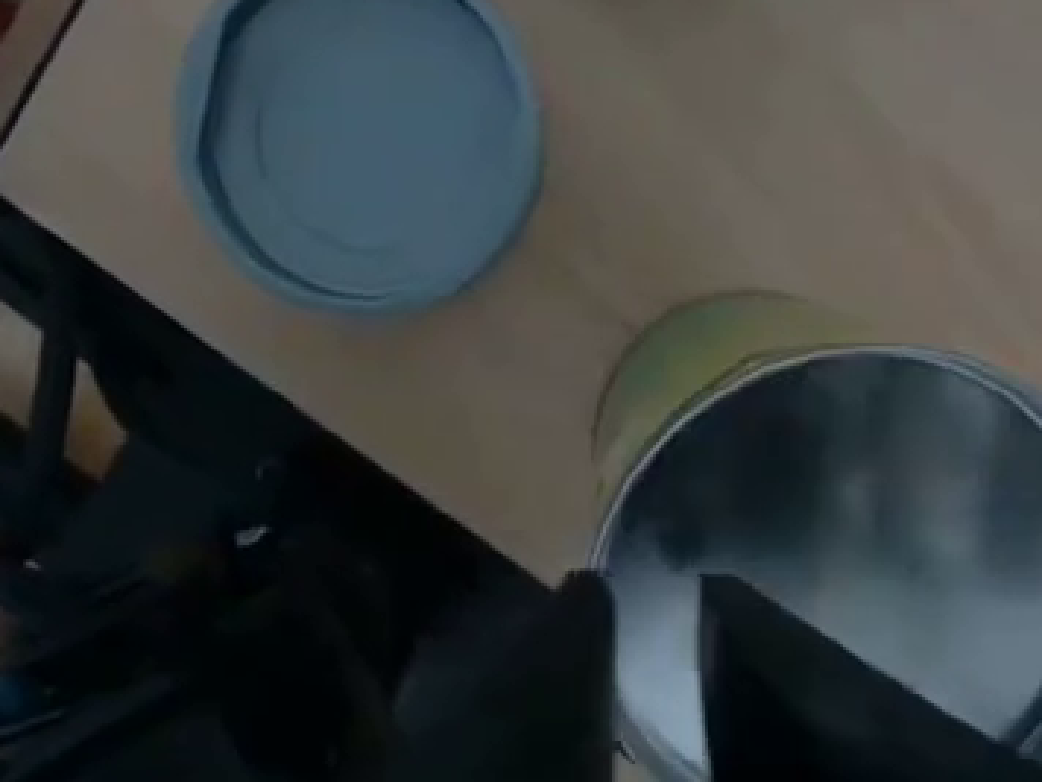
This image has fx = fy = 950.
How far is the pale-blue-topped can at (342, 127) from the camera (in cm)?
17.3
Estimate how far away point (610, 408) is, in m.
0.211
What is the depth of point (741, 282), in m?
0.210
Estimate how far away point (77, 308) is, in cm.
23.0
